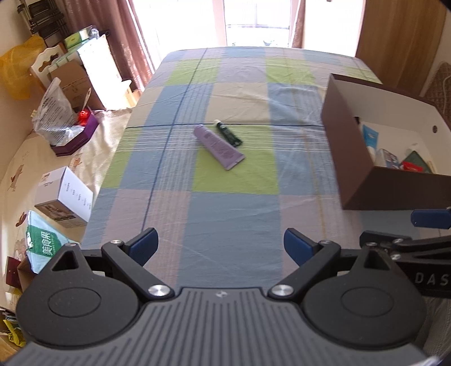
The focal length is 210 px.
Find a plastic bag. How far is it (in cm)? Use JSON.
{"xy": [55, 112], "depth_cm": 81.2}
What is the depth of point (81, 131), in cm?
84.2
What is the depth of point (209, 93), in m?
0.52
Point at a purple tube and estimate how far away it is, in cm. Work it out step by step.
Position in the image: (218, 146)
Endpoints: (209, 152), (223, 139)
Apparent size = √((223 - 209)² + (152 - 139)²) = 19 px
True size ≈ 3.8 cm
Distance = focal length · true size / apparent size = 210 · 3.8 / 19 = 42.0 cm
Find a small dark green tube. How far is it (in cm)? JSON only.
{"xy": [228, 136], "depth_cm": 41.5}
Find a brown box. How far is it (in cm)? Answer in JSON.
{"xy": [346, 157], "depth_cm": 29.9}
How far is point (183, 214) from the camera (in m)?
0.34
